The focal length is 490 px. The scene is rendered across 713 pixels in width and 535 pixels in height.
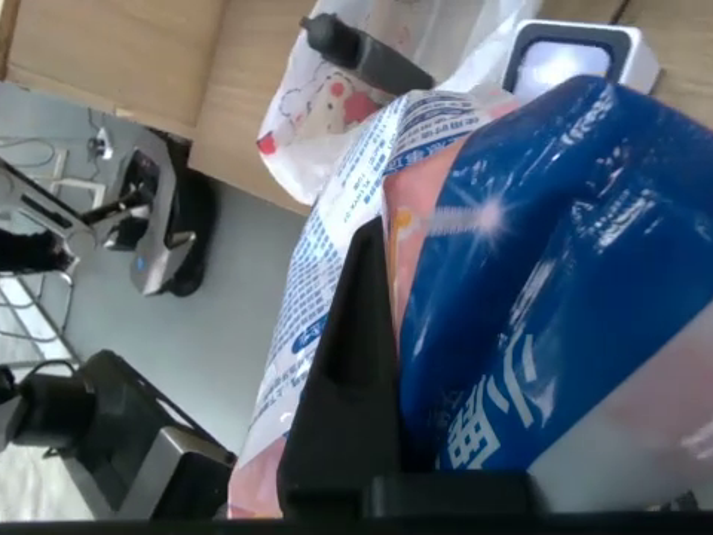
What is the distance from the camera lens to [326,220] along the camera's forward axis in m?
0.146

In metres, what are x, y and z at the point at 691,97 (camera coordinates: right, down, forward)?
(0.233, -0.118, 0.327)

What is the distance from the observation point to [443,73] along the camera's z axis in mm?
454

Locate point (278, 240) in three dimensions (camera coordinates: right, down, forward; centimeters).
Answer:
(-26.3, -9.5, 167.4)

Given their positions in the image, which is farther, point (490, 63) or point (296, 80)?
point (296, 80)

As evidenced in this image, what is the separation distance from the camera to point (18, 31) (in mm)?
605

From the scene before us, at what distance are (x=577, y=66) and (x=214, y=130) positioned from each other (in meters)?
0.532

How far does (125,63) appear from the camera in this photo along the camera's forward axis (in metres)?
0.695

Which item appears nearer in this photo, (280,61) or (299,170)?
(299,170)

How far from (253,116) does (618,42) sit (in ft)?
1.529

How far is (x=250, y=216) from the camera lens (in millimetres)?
1785

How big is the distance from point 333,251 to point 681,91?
329 millimetres

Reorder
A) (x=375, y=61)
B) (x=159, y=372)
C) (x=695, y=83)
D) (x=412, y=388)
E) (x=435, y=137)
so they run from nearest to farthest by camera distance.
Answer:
(x=412, y=388) → (x=435, y=137) → (x=695, y=83) → (x=375, y=61) → (x=159, y=372)

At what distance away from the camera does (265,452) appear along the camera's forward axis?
4.51 inches

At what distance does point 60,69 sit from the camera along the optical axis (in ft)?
2.124

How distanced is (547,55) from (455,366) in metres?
0.337

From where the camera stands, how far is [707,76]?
1.058 feet

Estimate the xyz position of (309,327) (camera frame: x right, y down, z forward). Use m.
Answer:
(-0.012, 0.015, 0.125)

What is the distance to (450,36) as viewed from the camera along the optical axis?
453mm

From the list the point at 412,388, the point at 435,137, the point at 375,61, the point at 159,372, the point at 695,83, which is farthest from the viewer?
the point at 159,372

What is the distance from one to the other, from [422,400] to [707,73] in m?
0.372

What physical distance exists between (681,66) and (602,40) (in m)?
0.066

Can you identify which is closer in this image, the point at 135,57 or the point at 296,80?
the point at 296,80
